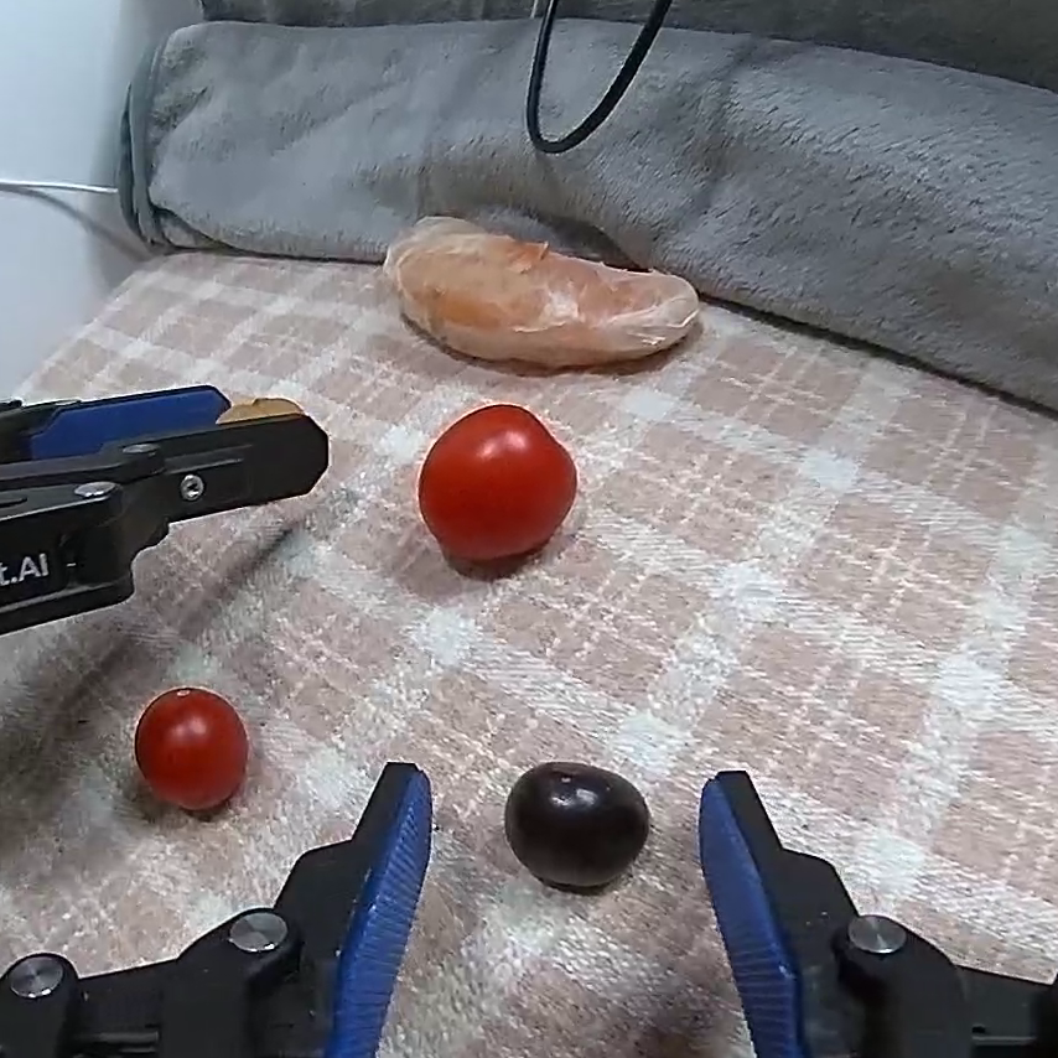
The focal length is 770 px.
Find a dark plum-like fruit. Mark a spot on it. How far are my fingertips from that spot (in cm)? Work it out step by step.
Where the fingertips would meet: pixel (562, 803), depth ≈ 12.9 cm
Dark plum-like fruit: pixel (576, 826), depth ≈ 11.4 cm
Ahead = object depth - fingertip depth = 11.4 - 12.9 = -1.5 cm
Right of the fingertips ≈ 0.2 cm
Down from the fingertips ≈ 0.0 cm
Distance = sqrt(ahead^2 + right^2 + down^2) = sqrt((-1.5)^2 + 0.2^2 + 0.0^2) = 1.5 cm
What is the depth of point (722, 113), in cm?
16.8
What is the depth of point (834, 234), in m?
0.167
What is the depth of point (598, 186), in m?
0.194
